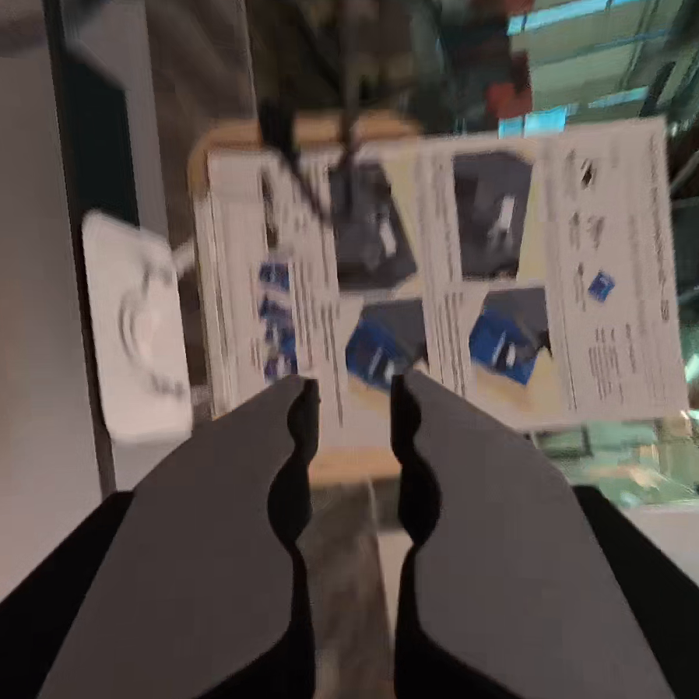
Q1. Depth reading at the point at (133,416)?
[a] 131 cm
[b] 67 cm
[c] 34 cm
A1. b

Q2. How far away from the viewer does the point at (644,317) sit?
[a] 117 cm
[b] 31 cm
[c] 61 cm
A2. c

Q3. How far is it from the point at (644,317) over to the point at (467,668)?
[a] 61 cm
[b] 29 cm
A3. a

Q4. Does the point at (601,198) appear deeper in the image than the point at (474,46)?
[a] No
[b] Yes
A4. a

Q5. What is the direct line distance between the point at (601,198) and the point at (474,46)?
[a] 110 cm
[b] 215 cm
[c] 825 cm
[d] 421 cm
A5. d

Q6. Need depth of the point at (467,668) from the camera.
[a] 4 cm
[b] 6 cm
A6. b

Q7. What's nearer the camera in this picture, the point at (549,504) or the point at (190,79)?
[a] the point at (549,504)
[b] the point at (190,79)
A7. a

